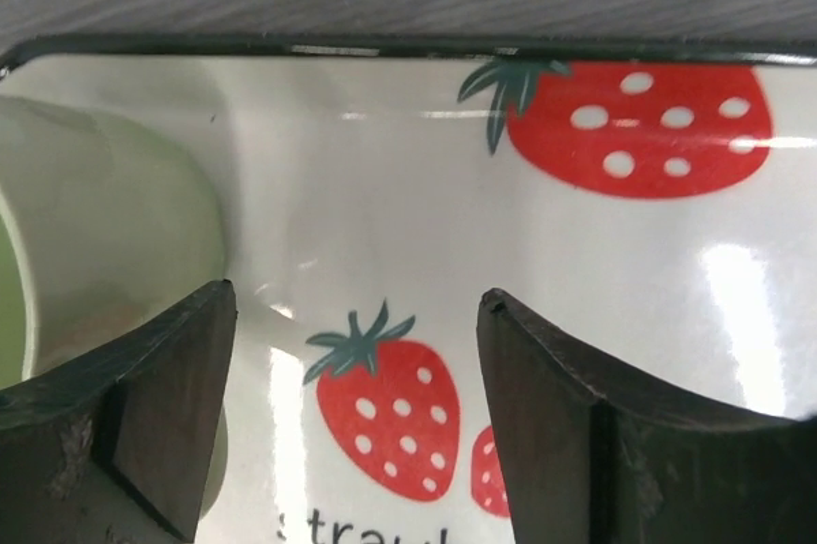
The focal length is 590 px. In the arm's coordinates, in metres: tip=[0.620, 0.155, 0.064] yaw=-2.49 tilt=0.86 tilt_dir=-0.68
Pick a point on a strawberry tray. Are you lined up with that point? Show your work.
Strawberry tray: pixel (692, 191)
Going straight down, the gripper lands at: (386, 278)
Offset right in the image ≈ 0.086 m
Offset up in the image ≈ 0.027 m
Image right, in the arm's axes = (cos(yaw), sin(yaw)) = (cos(-2.49), sin(-2.49)) = (-0.795, -0.606)
Image up, in the arm's axes = (-sin(yaw), cos(yaw)) = (0.606, -0.795)
Move = offset right × image right + offset up × image up = 0.086 × (-0.795, -0.606) + 0.027 × (0.606, -0.795) = (-0.052, -0.074) m
New position = tip + move = (0.620, 0.155) + (-0.052, -0.074) = (0.568, 0.081) m
Distance to move = √((-0.052)² + (-0.074)²) = 0.090 m
Lined up (within 0.02 m)? 0.090 ≥ 0.02, so no
